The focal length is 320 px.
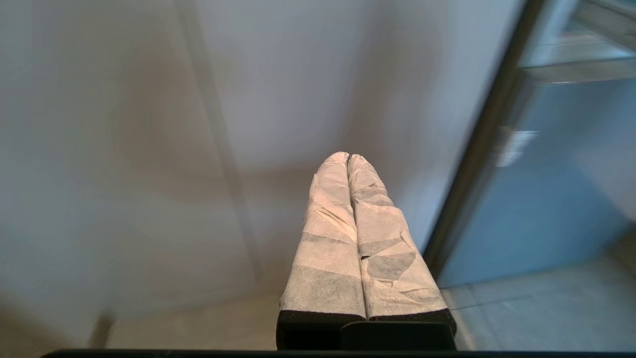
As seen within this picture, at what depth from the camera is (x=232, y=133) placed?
625mm

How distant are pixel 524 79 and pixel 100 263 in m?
1.044

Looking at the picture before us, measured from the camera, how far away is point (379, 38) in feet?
1.770

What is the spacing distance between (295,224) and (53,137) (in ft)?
1.718

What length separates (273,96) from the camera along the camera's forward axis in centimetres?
58.5

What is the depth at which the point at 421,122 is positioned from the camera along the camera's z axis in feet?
2.234

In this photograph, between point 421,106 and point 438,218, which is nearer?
point 421,106

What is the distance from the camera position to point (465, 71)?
0.613 metres

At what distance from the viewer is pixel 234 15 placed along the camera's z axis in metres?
0.480

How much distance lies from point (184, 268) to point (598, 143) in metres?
1.048

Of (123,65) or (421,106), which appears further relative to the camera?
(421,106)

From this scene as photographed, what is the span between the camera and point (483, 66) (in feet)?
2.008

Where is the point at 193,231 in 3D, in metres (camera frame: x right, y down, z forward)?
(-0.300, 0.127, 0.814)

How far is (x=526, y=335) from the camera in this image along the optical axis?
39.88 inches

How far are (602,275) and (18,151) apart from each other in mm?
1683

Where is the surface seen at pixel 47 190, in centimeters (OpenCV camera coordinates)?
(-51.8, 2.1, 64.2)

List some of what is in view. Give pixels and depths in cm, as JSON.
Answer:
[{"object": "cabinet", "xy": [149, 125], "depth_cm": 58.2}]

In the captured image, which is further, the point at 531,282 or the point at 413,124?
the point at 531,282
